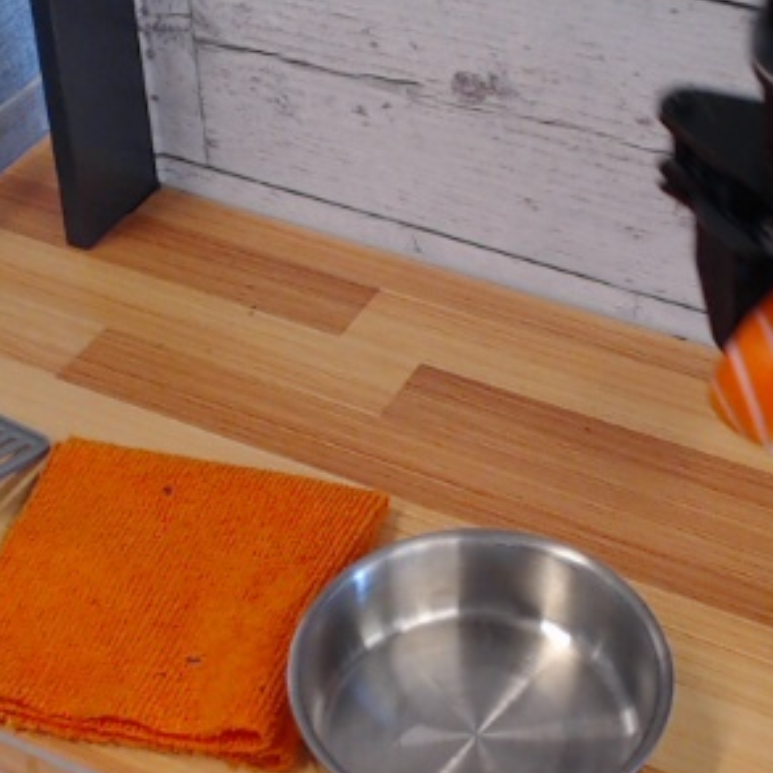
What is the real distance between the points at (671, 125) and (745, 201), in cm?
2.6
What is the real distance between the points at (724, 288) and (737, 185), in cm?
2.8
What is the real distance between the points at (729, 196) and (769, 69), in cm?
6.3
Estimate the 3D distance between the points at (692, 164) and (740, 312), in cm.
4.0
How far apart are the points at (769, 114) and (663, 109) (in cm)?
4.6
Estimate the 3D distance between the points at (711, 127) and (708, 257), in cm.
3.3
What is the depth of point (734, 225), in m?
0.394
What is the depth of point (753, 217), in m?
0.395
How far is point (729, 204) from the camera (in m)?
0.393
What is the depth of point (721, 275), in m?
0.405
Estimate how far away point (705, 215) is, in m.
0.394
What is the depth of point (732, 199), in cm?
39.4
